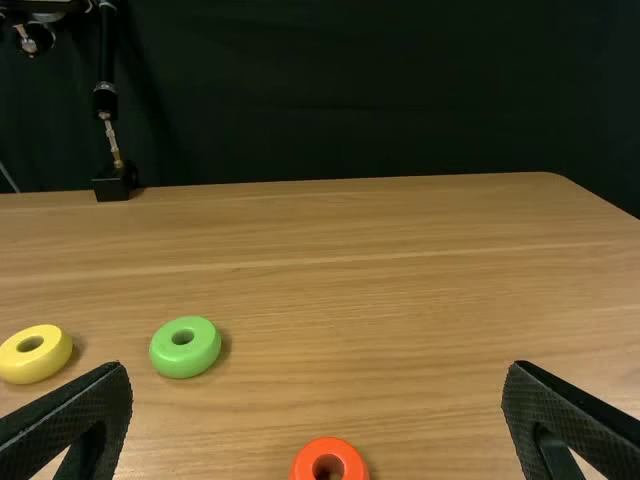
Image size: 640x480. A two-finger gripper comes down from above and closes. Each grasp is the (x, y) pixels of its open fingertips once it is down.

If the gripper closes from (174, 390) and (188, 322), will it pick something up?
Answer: Yes

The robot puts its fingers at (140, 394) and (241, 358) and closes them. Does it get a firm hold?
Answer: No

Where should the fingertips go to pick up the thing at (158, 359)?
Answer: [[138, 368], [233, 338]]

